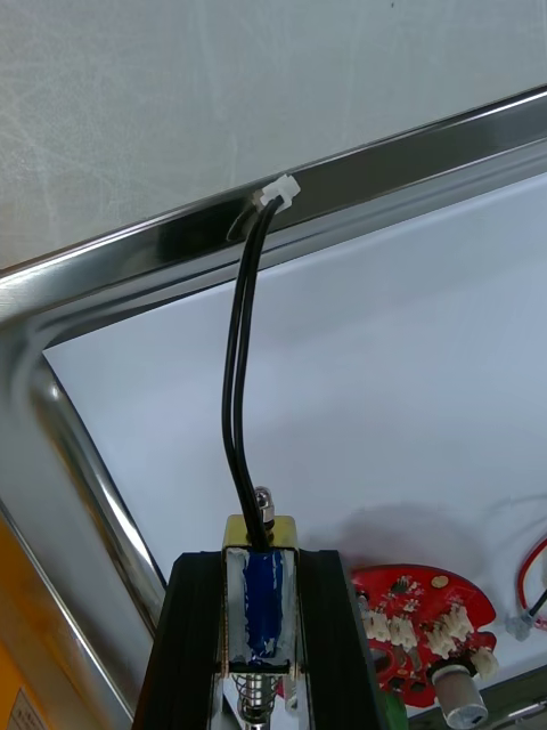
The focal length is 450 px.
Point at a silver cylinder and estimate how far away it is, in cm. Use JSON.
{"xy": [458, 698], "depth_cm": 16.5}
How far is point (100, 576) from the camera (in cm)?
14.4
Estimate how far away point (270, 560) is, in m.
0.092
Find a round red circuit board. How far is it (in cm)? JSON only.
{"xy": [422, 597], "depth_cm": 15.9}
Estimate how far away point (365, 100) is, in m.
0.127
